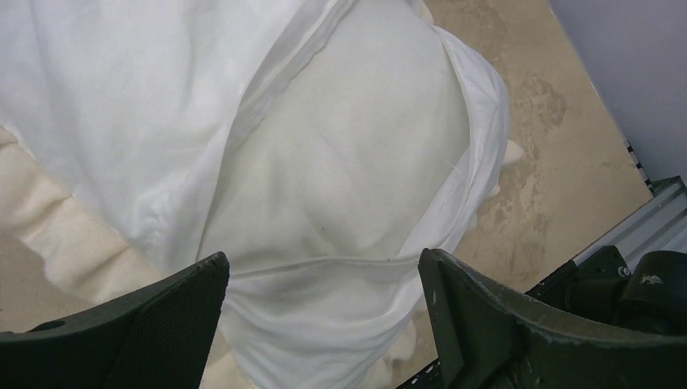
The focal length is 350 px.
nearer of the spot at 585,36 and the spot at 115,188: the spot at 115,188
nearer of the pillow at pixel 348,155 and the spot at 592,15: the pillow at pixel 348,155
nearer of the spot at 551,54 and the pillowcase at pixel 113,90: the pillowcase at pixel 113,90
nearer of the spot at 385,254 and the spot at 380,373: the spot at 385,254
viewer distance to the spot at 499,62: 48.2 cm
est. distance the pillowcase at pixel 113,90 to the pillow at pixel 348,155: 12.9 cm
